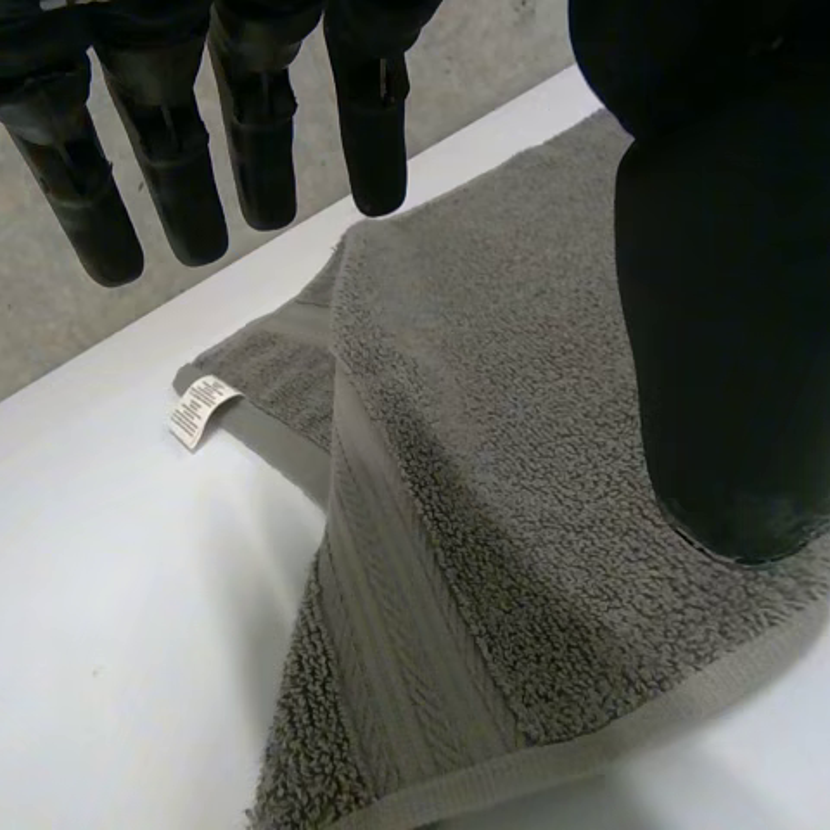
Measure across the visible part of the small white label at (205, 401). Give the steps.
Physical size ~ 4.0 cm
Edge pixels: (177, 436), (222, 382)
Size in pixels = sqrt((222 - 177)**2 + (436 - 382)**2) = 70 px
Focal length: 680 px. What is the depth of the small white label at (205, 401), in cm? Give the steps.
Depth = focal length * physical size / size in pixels = 680 * 4.0 / 70 = 38.9 cm
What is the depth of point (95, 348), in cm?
62.6
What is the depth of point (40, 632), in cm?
29.1
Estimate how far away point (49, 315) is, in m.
0.613
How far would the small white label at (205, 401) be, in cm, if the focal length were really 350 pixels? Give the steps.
Depth = focal length * physical size / size in pixels = 350 * 4.0 / 70 = 20.0 cm
